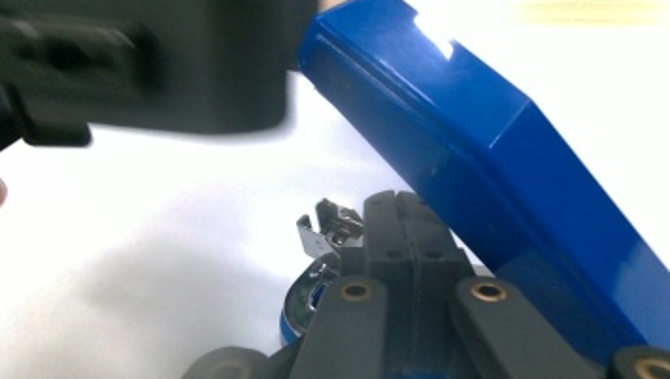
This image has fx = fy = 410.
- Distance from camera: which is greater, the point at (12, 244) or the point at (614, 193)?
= point at (12, 244)
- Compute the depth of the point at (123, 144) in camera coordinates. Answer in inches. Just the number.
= 11.7
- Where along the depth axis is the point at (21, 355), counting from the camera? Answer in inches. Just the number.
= 7.2
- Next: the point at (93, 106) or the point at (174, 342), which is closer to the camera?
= point at (93, 106)
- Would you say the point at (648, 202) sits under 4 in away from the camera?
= No
